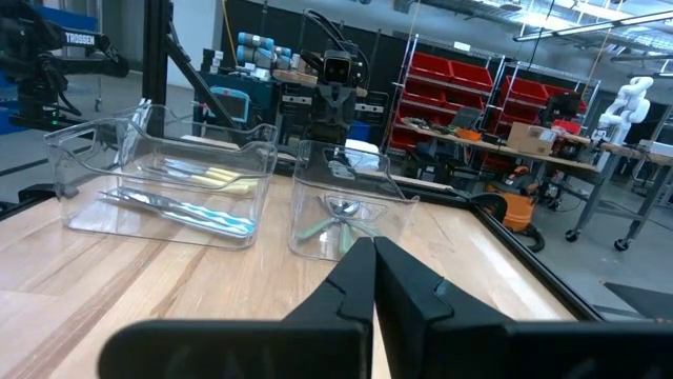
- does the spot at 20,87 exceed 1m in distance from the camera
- no
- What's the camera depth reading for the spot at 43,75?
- 0.670m
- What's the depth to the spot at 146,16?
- 0.618m
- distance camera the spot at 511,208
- 2.913m
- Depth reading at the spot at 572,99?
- 3.800m
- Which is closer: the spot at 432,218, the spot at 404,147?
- the spot at 432,218
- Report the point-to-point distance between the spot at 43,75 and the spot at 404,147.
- 3.858m
